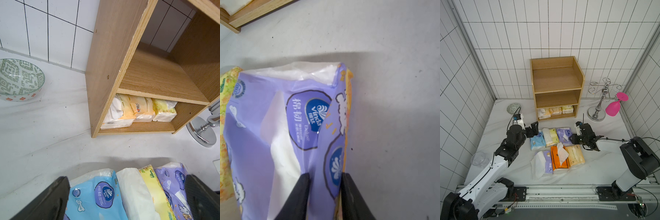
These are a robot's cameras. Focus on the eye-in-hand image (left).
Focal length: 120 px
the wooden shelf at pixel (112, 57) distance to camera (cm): 22.1
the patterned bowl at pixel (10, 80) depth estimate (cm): 34.4
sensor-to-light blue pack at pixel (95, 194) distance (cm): 22.4
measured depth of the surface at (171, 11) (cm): 38.8
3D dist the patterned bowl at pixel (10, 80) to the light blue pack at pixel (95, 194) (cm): 33.3
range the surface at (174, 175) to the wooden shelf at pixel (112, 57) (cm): 28.6
